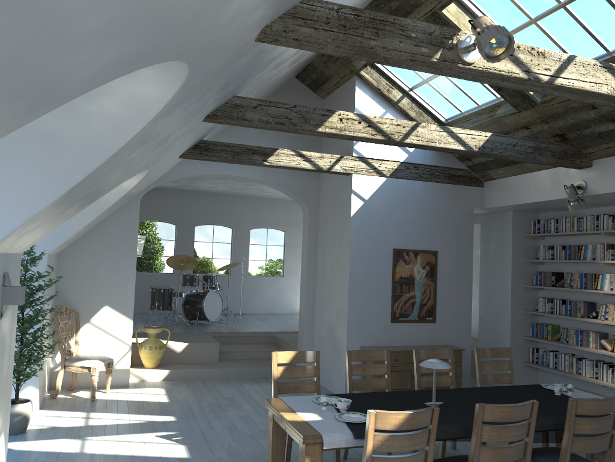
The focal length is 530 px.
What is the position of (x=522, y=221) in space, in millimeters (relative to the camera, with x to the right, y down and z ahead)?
(3373, -146, 8367)

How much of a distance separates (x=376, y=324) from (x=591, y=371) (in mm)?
2946

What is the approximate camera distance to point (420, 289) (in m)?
7.69

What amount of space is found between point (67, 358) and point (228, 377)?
2.42 m

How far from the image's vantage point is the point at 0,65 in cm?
117

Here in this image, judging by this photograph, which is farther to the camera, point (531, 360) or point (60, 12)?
point (531, 360)

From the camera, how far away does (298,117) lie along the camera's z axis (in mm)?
5073

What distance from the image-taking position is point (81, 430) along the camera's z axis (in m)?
5.54

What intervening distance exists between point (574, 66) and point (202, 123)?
3180 millimetres

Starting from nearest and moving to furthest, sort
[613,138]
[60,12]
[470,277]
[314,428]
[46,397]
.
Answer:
[60,12], [314,428], [613,138], [46,397], [470,277]

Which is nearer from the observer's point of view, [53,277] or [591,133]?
[591,133]

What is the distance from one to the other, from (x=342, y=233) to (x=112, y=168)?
4408mm

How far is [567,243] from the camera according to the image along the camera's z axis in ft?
26.1

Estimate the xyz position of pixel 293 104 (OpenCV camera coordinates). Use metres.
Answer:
(-0.13, -1.20, 5.06)

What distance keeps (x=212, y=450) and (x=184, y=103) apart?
134 inches

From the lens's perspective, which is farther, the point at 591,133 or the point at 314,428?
the point at 591,133

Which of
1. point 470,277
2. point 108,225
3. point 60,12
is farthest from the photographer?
point 470,277

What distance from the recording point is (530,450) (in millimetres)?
3448

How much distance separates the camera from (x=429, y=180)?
309 inches

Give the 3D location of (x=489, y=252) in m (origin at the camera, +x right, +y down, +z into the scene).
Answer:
(3.00, 0.35, 8.76)

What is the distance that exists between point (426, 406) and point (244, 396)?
11.8ft

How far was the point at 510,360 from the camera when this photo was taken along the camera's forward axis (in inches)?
226

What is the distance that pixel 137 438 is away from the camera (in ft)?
17.6
